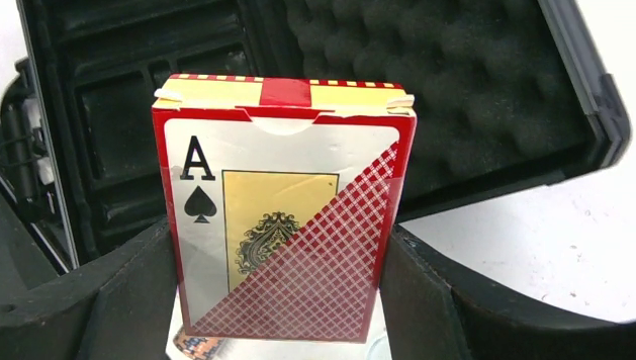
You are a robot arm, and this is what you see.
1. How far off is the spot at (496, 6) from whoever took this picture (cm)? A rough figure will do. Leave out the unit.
27
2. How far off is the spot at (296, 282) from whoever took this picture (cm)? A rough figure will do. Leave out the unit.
14
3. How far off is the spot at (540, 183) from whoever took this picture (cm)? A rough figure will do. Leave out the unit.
25
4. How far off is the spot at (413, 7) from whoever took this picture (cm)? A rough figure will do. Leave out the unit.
31
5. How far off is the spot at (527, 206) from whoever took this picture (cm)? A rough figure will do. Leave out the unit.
45
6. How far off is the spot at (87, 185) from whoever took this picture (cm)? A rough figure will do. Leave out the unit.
39
